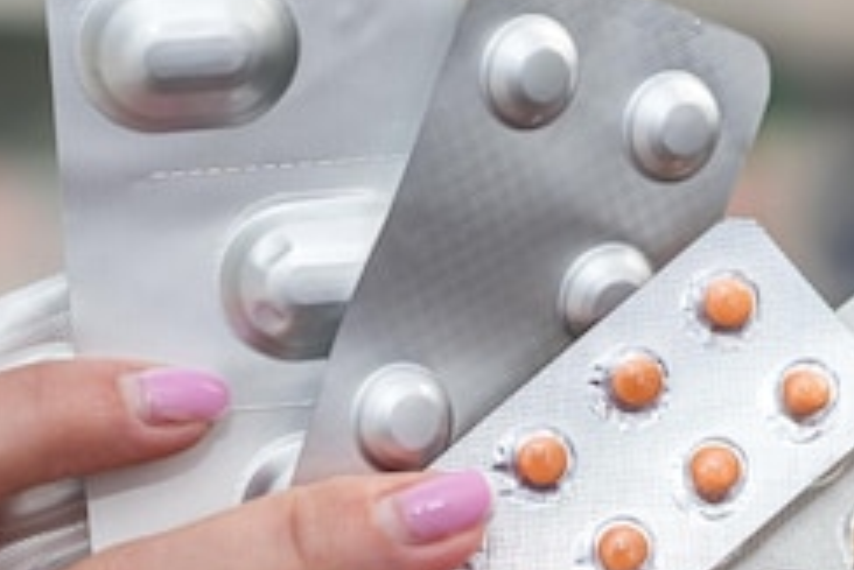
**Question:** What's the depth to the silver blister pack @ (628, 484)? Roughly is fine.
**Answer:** Approx. 46 cm

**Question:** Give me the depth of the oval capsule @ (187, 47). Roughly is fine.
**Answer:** Approx. 44 cm

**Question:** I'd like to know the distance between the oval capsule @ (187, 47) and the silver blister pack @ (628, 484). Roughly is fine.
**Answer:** Approx. 8 cm

